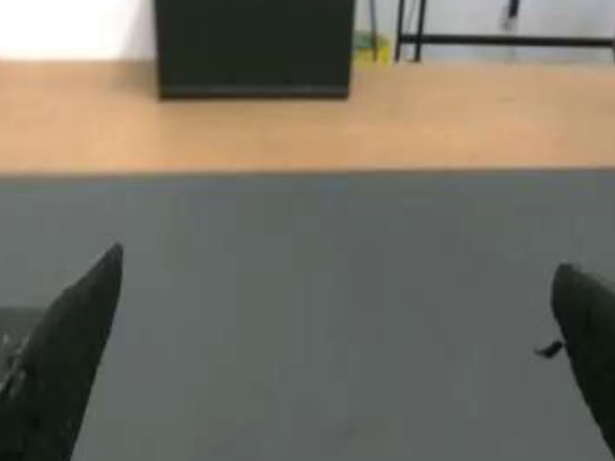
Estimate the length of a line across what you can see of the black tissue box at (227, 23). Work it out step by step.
Real span: about 19.8 cm
Edge pixels: (155, 23), (353, 23)
Span in pixels = 353 - 155 = 198 px
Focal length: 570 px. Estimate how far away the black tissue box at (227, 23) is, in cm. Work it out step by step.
Depth = focal length * real span / span in pixels = 570 * 19.8 / 198 = 57.0 cm
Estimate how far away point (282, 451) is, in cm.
26.9
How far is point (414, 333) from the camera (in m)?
0.332
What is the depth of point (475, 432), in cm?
28.2
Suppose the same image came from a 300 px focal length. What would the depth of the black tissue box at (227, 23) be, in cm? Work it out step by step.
Depth = focal length * real span / span in pixels = 300 * 19.8 / 198 = 30.0 cm
